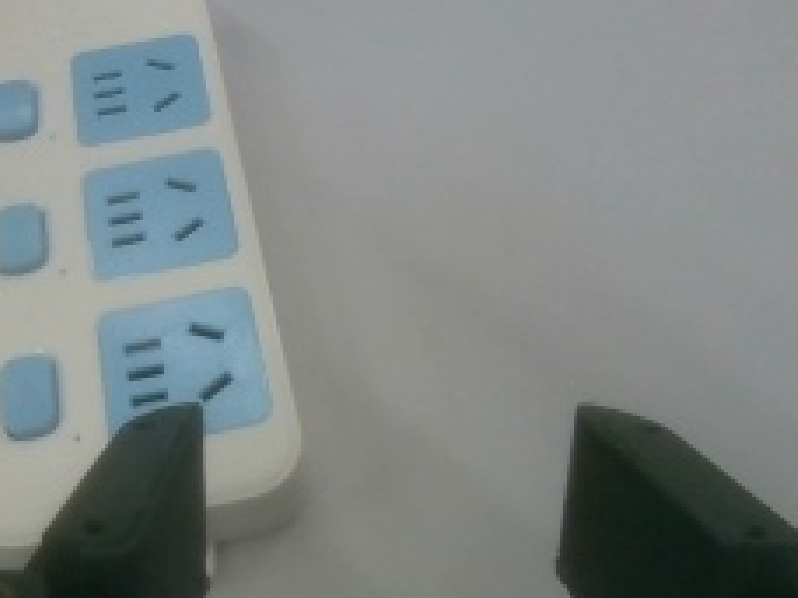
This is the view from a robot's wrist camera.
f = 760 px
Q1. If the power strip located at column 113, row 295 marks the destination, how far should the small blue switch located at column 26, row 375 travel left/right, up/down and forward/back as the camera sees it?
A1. 0.016 meters to the right, 0.019 meters up and 0.009 meters forward

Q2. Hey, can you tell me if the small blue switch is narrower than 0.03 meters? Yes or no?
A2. yes

